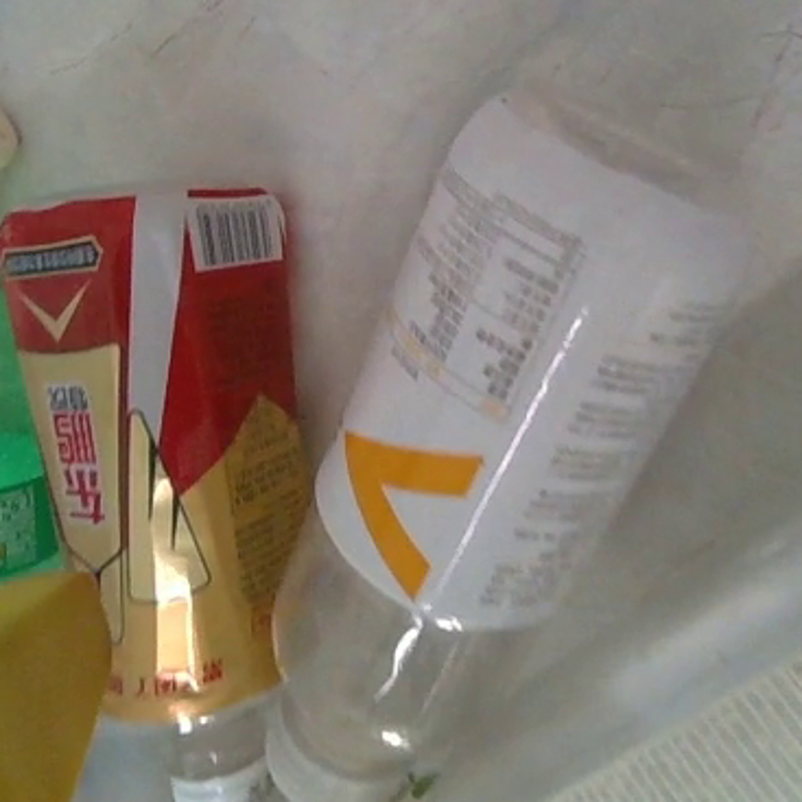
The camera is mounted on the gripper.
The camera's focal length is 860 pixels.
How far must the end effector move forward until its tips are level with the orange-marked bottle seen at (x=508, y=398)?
2.7 inches
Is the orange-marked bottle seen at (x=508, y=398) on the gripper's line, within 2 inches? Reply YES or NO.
YES
